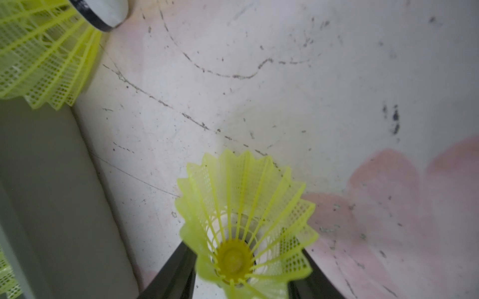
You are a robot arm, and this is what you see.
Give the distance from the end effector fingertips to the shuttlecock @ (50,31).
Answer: approximately 145 mm
